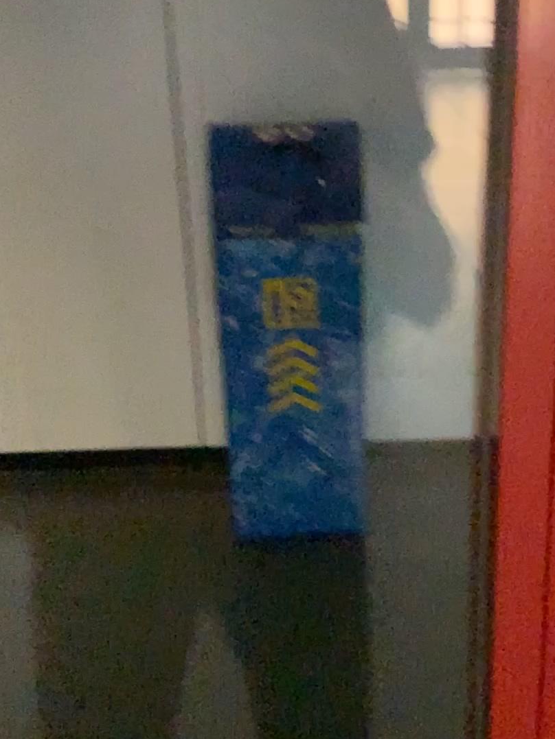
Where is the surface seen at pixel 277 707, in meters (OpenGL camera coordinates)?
(0.00, -0.72, -2.33)

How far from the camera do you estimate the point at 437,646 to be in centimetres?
252

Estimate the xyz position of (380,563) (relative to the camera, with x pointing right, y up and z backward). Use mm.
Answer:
(270, -506, -2836)

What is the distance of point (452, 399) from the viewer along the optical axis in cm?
326

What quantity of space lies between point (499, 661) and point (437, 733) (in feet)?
6.31

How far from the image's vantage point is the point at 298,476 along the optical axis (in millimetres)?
1127

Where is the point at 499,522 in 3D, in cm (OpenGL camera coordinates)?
(9, -6, -43)

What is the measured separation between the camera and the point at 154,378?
3.48ft

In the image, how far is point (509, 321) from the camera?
1.30ft

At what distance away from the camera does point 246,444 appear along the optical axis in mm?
1109

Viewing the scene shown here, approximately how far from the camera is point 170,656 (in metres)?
2.52

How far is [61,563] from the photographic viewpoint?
2.90 meters

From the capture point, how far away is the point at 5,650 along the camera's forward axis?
2562 mm
